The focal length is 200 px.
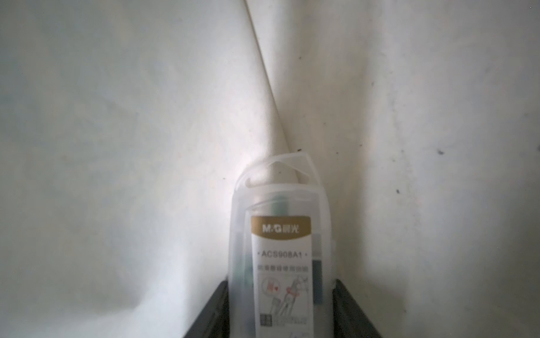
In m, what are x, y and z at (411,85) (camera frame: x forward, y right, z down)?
(0.090, 0.064, -0.035)

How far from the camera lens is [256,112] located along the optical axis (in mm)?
94

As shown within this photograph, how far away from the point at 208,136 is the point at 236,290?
63 mm

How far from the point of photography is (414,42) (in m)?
0.088

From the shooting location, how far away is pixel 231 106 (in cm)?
9.3

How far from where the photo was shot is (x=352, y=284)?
9.7 centimetres

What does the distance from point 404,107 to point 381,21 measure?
0.123ft

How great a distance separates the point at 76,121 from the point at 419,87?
142mm

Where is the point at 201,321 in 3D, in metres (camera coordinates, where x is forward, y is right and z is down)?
(0.069, -0.024, 0.050)

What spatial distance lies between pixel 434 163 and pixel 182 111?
11.5 cm

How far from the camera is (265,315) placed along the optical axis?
72mm

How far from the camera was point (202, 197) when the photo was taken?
9.3 cm

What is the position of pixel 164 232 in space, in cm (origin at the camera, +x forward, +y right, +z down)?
(8.9, -4.7, 2.6)

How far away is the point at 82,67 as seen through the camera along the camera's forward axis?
0.254ft

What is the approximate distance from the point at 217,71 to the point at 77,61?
5.0 cm

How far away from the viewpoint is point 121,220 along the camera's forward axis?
0.084 meters

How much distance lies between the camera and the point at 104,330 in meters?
0.082

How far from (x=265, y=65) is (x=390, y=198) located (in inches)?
3.24
